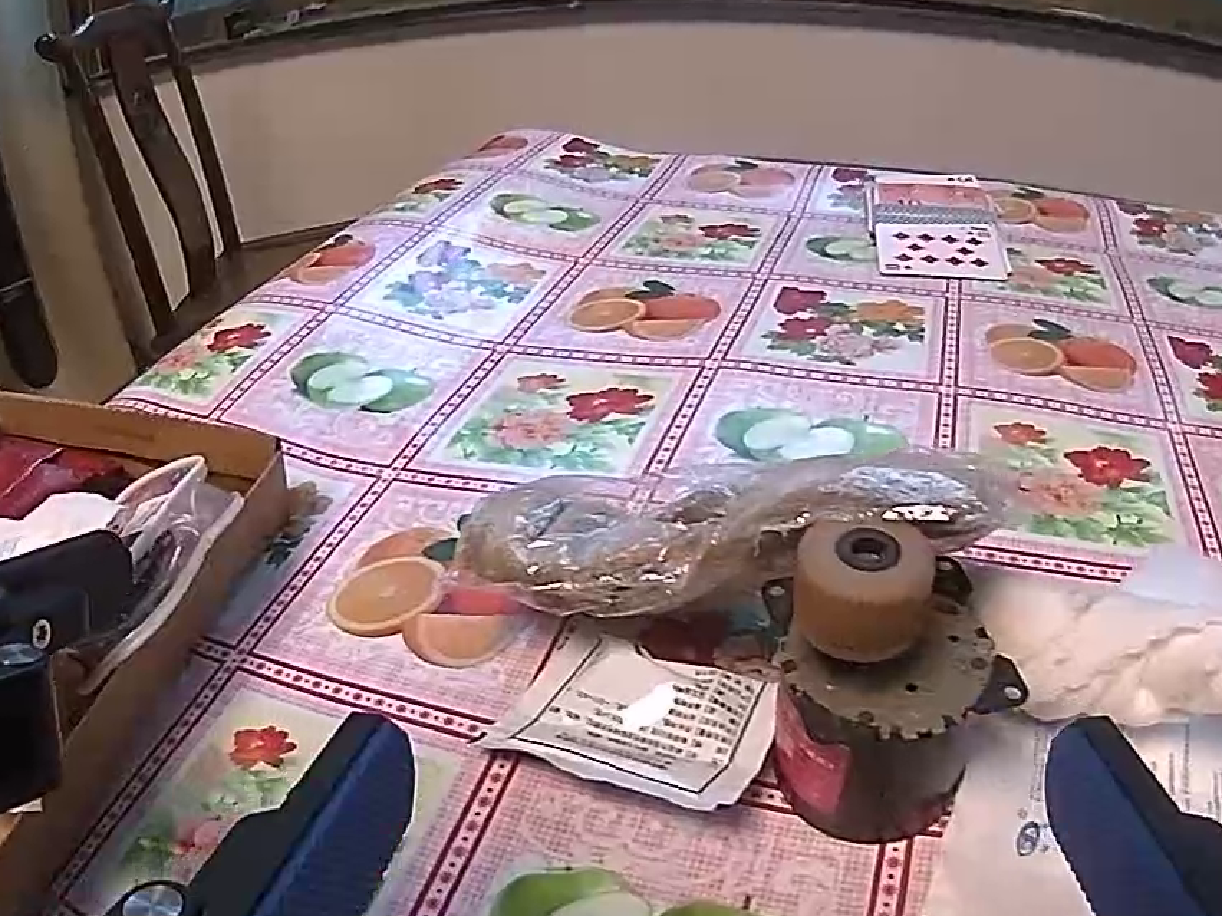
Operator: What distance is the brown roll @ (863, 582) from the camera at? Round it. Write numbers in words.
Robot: twenty centimetres
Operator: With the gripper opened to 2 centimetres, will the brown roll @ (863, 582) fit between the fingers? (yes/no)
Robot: no
